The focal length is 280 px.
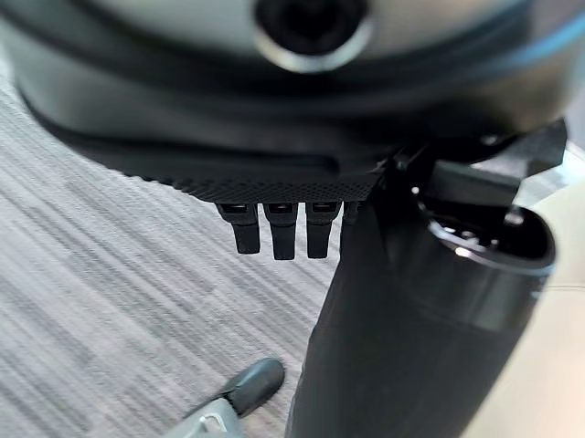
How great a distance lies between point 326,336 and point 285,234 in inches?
3.80

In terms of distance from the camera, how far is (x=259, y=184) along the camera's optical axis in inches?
3.08

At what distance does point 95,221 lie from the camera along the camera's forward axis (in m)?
0.599

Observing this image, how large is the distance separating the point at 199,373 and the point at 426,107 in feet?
2.045

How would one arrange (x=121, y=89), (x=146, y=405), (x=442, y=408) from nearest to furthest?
1. (x=121, y=89)
2. (x=442, y=408)
3. (x=146, y=405)

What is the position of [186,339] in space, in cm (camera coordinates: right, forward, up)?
(-23.9, 55.6, -22.1)

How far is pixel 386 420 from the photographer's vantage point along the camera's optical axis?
7.3 centimetres

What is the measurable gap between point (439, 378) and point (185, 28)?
0.083 metres

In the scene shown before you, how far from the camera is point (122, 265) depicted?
1.904ft

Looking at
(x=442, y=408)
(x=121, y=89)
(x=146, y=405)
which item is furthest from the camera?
(x=146, y=405)

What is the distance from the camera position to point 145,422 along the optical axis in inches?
20.13

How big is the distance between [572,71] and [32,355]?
31.17 inches

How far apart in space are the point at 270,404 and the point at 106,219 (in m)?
0.515

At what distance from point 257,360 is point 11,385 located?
1.521ft

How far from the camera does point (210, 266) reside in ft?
1.956

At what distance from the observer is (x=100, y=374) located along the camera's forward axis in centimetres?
52.6

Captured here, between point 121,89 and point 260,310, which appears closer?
point 121,89

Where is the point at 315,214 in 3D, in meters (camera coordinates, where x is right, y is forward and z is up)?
(0.005, 0.133, 0.007)

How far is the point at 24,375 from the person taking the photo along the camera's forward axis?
0.516 meters

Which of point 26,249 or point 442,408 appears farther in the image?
point 26,249

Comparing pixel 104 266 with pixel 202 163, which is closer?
pixel 202 163

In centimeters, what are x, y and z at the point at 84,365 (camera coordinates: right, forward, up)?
(-42.2, 52.8, -26.0)

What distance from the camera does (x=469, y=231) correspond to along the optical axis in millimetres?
59
